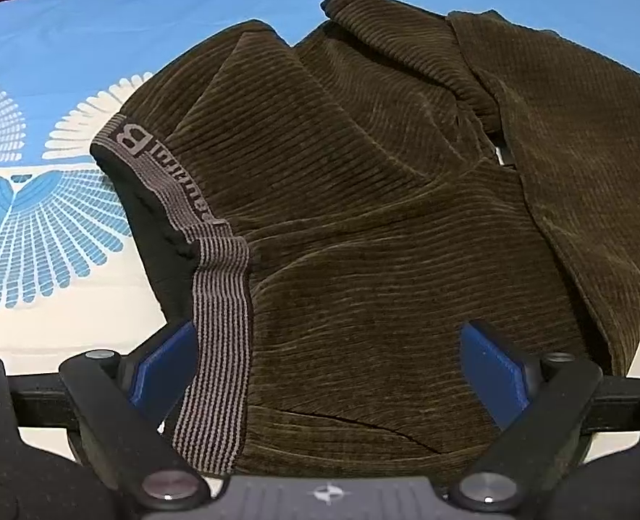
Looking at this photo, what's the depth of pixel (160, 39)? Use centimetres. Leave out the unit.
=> 59.2
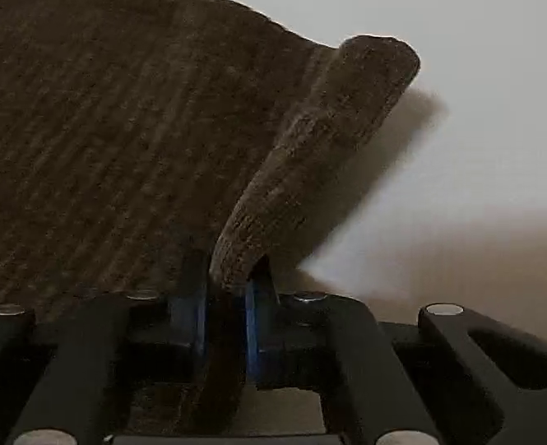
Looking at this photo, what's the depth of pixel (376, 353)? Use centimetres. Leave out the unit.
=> 8.4
